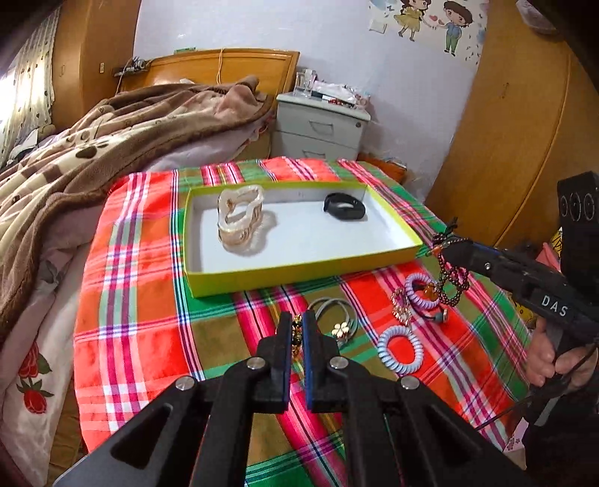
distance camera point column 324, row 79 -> I'd say 41.9 in.
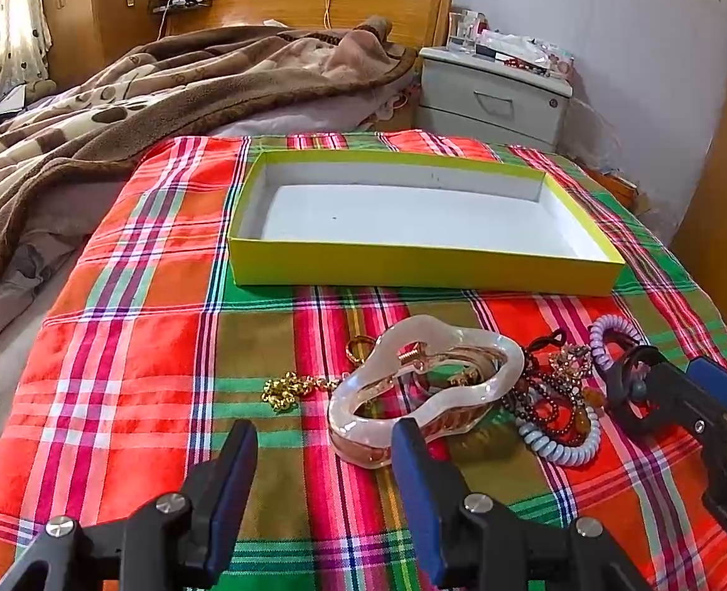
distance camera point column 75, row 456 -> I'd say 5.2 in.
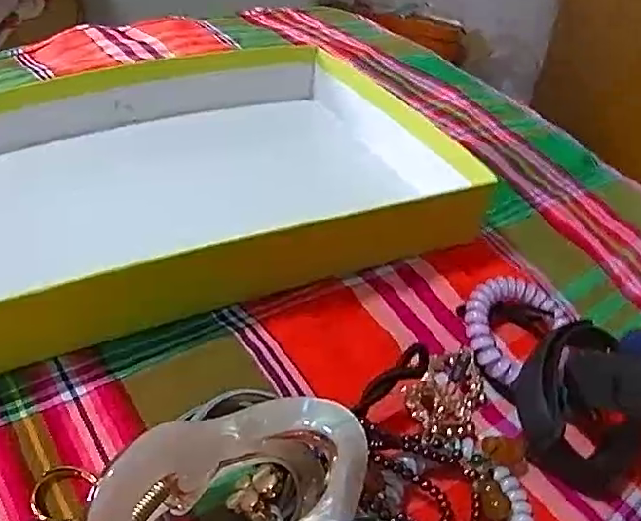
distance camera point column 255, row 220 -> I'd say 9.9 in.
